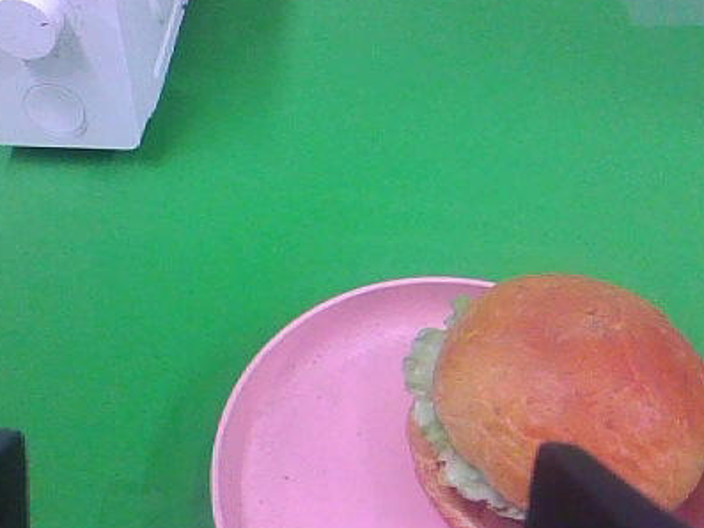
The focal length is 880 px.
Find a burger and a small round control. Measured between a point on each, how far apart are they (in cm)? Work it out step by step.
Burger: pixel (539, 360), depth ≈ 31.1 cm
Small round control: pixel (23, 15), depth ≈ 44.5 cm
Difference in the image plane ≈ 27.1 cm
Depth difference = 44.5 − 31.1 = 13.4 cm
Straight-line distance = √(difference in the image plane² + depth difference²) = √(27.1² + 13.4²) = 30.2 cm
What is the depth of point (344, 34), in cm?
63.0
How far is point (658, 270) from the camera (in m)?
0.475
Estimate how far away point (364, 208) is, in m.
0.511
